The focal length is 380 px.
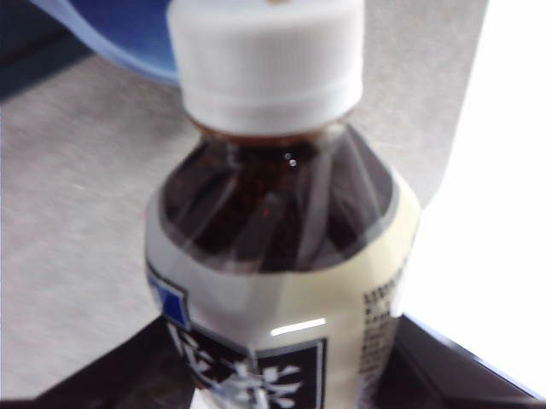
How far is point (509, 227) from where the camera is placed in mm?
730

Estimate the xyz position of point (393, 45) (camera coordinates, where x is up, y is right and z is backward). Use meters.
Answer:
(0.159, 0.114, -0.388)

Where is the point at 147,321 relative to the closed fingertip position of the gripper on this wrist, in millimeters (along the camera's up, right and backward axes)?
(-63, -104, -177)

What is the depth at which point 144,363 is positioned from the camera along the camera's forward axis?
78mm

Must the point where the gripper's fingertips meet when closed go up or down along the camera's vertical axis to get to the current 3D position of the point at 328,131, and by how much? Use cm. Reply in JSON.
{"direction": "up", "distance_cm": 4.6}

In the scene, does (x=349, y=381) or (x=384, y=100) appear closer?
(x=349, y=381)

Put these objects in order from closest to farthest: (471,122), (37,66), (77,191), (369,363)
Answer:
(369,363) → (37,66) → (77,191) → (471,122)

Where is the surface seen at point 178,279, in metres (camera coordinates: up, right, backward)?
(-0.012, -0.016, -0.061)

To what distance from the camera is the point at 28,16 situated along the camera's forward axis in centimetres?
15.2

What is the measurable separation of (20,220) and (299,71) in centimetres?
18.6

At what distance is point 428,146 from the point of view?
24.51 inches

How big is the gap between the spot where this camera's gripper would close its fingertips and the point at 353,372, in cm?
4.9

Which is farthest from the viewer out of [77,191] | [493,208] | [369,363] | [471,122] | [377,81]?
[493,208]

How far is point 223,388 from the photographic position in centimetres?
6.5

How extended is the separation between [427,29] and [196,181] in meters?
0.45

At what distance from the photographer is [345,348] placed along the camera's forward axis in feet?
0.21

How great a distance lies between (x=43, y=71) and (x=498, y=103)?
2.047 feet

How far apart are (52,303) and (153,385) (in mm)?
185

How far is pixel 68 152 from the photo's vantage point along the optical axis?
0.635ft

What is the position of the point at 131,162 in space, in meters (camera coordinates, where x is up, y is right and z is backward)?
(0.023, -0.085, -0.221)

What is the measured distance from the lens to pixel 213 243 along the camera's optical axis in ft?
0.20

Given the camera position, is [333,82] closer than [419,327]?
Yes

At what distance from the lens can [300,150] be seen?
0.219 feet

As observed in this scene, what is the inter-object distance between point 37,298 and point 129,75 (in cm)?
13.6

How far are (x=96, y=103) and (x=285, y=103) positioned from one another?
0.532 ft

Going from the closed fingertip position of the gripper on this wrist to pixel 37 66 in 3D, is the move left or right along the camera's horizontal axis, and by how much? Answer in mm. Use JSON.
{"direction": "left", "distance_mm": 102}

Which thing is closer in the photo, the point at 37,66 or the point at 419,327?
the point at 419,327
